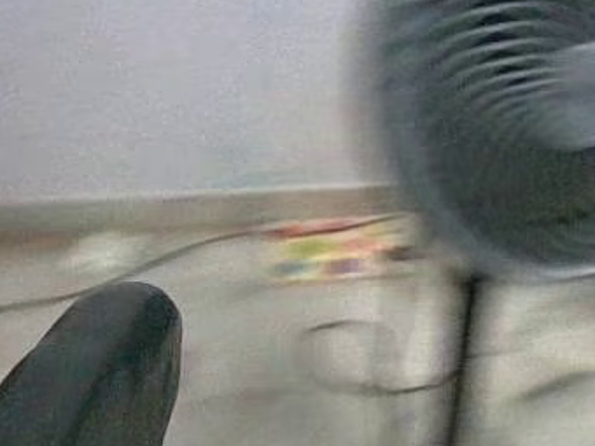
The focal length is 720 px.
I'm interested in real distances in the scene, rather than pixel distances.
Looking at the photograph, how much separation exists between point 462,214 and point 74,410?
39.1 centimetres

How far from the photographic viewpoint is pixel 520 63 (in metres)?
0.393

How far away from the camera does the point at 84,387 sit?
0.072m

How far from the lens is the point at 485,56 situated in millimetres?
393

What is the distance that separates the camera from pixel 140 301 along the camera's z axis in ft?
0.298

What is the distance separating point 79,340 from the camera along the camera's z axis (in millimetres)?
82

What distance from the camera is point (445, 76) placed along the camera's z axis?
0.400m

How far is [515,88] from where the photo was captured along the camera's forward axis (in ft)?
1.308

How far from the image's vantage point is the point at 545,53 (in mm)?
391

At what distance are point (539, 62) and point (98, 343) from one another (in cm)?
36.4

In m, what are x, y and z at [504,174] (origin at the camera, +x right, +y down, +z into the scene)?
(0.125, -0.029, 0.424)

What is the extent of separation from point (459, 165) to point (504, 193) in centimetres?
3.5

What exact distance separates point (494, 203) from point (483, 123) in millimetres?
53

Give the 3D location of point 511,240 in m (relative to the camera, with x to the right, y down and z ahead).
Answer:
(0.136, 0.011, 0.444)

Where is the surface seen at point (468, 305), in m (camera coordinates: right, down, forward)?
(0.152, 0.073, 0.622)

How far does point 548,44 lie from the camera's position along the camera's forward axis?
1.277ft

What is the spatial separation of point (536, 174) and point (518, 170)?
0.011m
